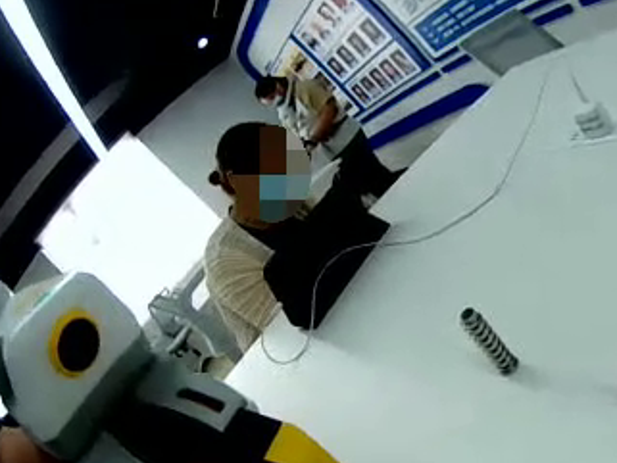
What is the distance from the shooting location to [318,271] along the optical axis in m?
0.62

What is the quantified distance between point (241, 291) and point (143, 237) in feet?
12.92

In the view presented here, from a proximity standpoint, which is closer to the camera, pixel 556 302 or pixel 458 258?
pixel 556 302

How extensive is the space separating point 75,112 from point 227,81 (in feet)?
7.70

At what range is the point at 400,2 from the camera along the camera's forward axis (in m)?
2.49

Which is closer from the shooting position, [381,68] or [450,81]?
[450,81]

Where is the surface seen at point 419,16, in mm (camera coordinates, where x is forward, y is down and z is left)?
(2470, -1542, -677)

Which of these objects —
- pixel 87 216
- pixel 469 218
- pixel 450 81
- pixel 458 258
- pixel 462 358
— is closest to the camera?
pixel 462 358

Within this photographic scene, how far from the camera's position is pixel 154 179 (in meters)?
4.43

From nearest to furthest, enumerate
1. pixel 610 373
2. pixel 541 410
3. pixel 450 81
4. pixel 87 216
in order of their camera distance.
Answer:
pixel 610 373 < pixel 541 410 < pixel 450 81 < pixel 87 216

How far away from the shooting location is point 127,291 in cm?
421.4

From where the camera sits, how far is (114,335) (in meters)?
0.16

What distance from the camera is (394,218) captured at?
0.69 metres

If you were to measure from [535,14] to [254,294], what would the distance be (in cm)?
218.7

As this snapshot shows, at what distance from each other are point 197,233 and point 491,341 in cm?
450.5

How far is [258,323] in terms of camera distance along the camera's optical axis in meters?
0.78

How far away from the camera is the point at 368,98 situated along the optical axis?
3647 millimetres

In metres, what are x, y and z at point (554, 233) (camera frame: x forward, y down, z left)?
(0.318, -0.008, -0.218)

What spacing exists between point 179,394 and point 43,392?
0.222 feet

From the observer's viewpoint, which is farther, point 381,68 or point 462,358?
point 381,68

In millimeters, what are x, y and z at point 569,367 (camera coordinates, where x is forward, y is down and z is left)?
(201, 78, -160)

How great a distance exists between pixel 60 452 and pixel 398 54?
325.6 cm

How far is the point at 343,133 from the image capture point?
8.505ft
